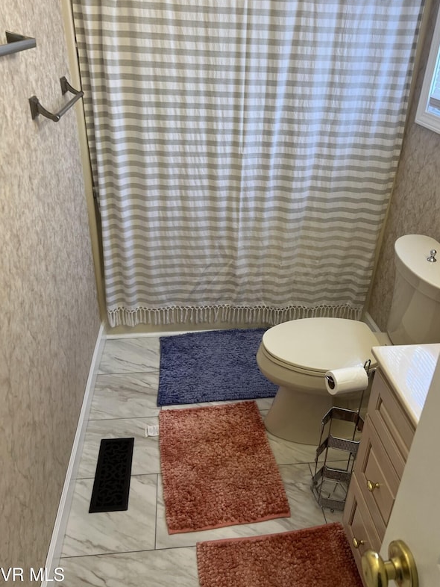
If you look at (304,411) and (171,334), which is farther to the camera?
(171,334)

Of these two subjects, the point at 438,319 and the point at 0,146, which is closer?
the point at 0,146

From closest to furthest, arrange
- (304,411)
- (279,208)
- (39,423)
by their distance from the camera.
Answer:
1. (39,423)
2. (304,411)
3. (279,208)

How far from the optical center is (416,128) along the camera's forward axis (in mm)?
2080

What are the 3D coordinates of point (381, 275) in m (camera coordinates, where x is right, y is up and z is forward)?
(0.87, 0.09, 2.46)

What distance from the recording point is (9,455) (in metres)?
1.12

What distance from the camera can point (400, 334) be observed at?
1.80 m

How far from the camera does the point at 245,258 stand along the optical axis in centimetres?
239

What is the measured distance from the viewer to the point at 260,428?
2.03 meters

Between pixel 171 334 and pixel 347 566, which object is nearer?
pixel 347 566

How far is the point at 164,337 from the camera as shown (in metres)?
2.56

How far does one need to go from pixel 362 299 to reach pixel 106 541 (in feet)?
5.67

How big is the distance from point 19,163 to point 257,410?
1437mm

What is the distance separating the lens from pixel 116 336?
8.40 feet

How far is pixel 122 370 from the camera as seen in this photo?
2343 millimetres

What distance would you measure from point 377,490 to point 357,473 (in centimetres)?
15

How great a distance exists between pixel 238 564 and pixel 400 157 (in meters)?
1.89

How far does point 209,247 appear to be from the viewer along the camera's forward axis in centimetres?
235

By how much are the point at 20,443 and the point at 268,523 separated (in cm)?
93

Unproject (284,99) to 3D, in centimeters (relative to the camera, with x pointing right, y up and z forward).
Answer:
(29, 86, 204)

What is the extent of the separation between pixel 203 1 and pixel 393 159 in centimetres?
111

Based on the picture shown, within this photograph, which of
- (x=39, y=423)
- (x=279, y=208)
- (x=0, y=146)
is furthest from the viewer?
(x=279, y=208)

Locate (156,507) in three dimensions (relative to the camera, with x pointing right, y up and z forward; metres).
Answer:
(-0.23, -0.78, 1.71)
